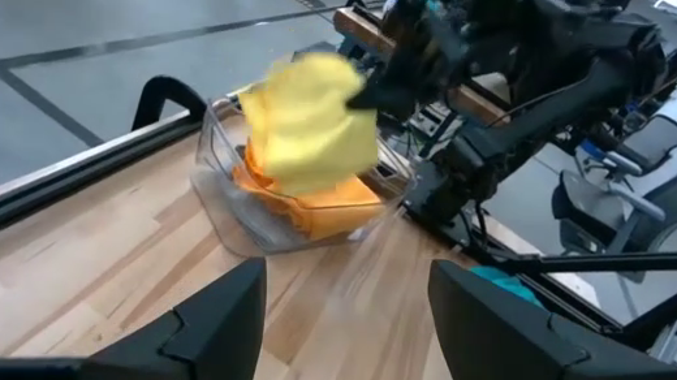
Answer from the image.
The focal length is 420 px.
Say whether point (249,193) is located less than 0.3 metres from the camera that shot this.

no

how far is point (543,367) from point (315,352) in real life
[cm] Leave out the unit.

38

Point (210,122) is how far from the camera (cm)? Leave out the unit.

54

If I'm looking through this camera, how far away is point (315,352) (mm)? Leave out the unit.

414

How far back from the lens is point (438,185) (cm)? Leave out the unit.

71

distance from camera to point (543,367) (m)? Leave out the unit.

0.06

